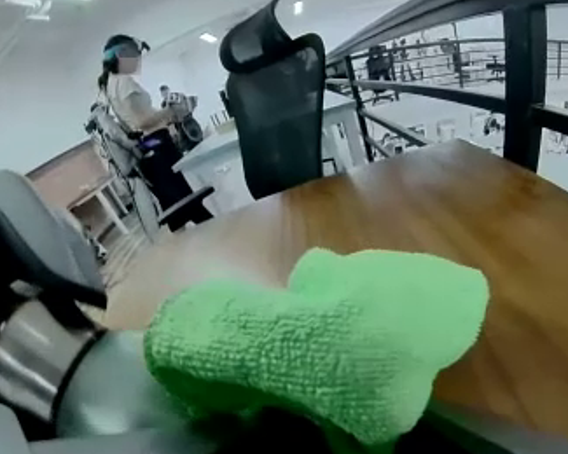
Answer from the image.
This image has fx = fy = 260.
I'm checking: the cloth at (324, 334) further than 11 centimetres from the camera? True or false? False
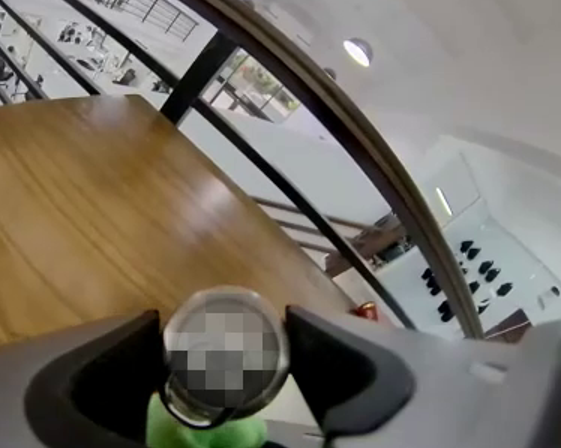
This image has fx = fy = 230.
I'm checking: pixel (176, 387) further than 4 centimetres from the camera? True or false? True
